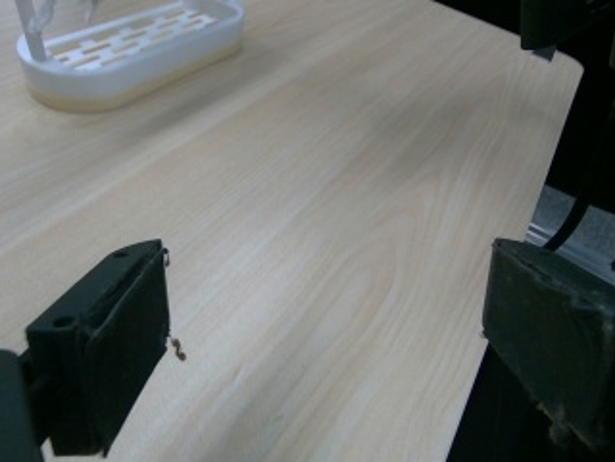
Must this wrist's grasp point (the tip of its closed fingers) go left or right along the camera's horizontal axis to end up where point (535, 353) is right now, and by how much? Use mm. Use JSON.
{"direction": "right", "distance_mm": 35}

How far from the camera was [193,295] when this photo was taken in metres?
0.177

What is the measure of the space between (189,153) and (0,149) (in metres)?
0.095

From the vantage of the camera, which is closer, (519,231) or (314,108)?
(519,231)

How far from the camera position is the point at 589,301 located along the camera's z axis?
0.066 m

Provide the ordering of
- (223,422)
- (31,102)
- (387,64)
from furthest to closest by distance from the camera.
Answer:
(387,64), (31,102), (223,422)

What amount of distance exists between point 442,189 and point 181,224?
0.159m

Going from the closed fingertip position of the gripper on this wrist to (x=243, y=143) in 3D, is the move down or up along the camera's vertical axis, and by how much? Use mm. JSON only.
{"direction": "up", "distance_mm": 60}

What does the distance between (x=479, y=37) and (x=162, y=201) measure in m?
0.399

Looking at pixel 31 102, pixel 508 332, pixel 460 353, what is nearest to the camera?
pixel 508 332

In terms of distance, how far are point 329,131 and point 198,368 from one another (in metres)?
0.177

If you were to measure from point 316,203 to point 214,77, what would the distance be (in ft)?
0.434

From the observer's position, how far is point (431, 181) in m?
0.264

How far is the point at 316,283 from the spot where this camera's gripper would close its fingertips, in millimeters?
83

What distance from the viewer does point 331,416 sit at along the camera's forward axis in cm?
15.7

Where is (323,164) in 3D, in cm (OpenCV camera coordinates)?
(1.0, -4.0, 25.4)

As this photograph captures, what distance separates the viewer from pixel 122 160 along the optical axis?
0.221m

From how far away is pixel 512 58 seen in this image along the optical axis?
425mm

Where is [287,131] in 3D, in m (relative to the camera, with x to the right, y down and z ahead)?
(-0.013, -0.064, 0.268)

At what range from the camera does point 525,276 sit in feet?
0.259

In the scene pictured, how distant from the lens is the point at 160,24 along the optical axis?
1.006 feet

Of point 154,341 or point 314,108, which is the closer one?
point 154,341

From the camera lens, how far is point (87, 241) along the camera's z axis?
0.603ft

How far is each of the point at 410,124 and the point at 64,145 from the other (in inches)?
8.85

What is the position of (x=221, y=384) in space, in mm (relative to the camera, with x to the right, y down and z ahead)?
(-32, 57, 156)

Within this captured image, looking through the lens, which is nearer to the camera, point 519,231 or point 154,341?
point 154,341

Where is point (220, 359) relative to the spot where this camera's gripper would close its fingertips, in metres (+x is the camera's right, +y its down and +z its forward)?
(-0.040, 0.042, 0.048)
